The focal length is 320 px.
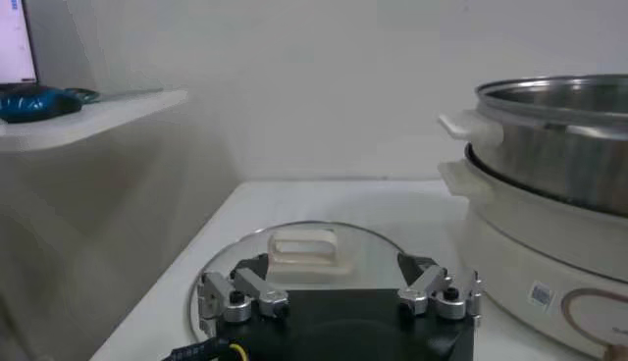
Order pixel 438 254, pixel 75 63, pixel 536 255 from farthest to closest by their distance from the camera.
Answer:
pixel 75 63 > pixel 438 254 > pixel 536 255

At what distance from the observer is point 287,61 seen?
631 millimetres

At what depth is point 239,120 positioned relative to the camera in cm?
68.6

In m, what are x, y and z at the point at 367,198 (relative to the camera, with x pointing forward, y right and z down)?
(0.610, 0.095, 0.028)

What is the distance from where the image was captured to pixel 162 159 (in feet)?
2.431

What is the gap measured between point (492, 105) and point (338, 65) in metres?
0.376

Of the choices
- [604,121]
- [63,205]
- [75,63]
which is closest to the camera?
[604,121]

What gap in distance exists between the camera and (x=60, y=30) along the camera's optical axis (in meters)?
0.659

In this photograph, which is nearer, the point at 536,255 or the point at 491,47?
the point at 536,255

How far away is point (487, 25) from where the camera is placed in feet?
1.862

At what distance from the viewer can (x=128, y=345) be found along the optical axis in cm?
32.8

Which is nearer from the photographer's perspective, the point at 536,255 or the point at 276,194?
the point at 536,255

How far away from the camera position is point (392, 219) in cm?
53.6

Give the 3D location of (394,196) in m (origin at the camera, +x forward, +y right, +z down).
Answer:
(0.614, 0.148, 0.025)

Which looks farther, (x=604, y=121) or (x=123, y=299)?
(x=123, y=299)

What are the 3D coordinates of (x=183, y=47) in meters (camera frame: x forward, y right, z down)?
(0.645, -0.270, -0.273)

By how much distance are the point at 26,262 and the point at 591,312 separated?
4.087 ft

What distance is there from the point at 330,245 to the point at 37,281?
3.350 ft

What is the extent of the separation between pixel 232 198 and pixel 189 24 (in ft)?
1.153

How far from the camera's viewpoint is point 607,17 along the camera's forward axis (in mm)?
543

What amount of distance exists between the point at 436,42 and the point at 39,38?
0.806 meters

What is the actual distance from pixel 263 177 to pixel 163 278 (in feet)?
1.122

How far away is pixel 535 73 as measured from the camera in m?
0.589
